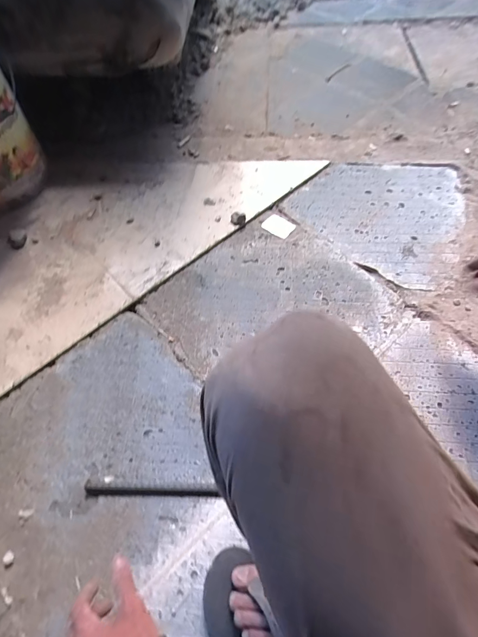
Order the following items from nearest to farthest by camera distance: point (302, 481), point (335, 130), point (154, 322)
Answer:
point (302, 481), point (154, 322), point (335, 130)

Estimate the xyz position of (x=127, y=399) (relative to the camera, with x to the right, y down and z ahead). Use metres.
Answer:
(-0.194, 0.140, 0.600)

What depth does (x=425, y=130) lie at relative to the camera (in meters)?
0.95

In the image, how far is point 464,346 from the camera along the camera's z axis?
620 mm

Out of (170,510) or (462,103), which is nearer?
(170,510)

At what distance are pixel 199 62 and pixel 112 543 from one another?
1422 millimetres

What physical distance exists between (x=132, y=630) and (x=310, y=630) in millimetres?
283

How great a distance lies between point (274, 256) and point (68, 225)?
48.4cm

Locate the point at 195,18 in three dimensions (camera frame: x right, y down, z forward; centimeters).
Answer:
(-17.2, -116.9, 130.3)

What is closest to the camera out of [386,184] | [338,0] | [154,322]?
[154,322]

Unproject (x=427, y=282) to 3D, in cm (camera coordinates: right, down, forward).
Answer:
(37.3, -7.2, 68.8)

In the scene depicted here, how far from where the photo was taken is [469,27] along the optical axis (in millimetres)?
1193

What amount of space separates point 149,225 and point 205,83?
677 mm

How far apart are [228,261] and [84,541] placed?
54.0 centimetres

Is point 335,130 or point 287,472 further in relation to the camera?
point 335,130

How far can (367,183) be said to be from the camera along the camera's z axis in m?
0.83

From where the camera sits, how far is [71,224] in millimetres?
792

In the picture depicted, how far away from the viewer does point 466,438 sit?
0.55 m

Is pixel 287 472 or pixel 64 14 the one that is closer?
pixel 287 472

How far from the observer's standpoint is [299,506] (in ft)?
0.62

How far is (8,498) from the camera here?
53.2 cm

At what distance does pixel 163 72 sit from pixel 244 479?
1.29 metres

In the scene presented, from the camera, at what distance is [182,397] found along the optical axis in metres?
0.60
